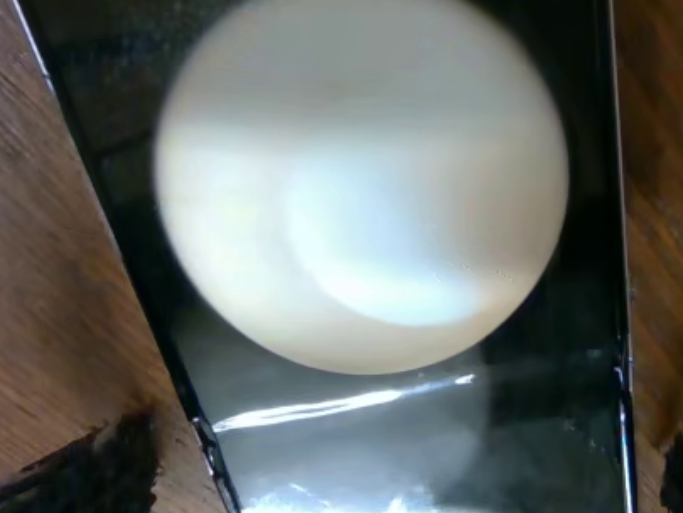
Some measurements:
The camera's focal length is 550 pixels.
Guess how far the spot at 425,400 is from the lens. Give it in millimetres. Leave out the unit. 86
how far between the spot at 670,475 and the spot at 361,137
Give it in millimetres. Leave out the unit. 82
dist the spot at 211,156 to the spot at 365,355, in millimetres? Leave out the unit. 35
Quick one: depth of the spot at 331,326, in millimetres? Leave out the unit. 81
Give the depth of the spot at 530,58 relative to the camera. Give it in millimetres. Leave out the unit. 68
